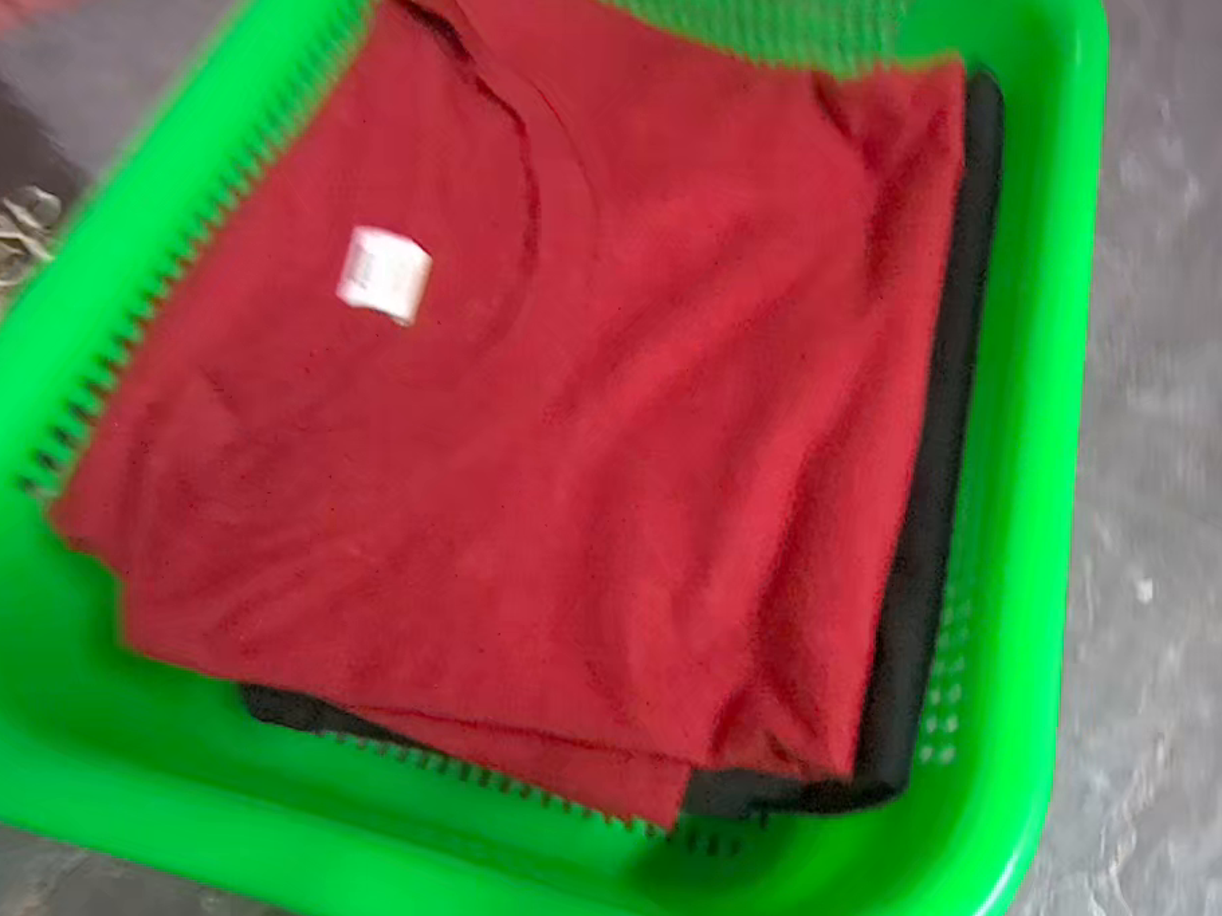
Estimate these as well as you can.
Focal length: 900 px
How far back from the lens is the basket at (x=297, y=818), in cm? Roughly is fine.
Approximately 18 centimetres.

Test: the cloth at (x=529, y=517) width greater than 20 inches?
No.

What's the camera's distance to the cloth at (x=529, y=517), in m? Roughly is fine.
Roughly 0.27 metres from the viewpoint.

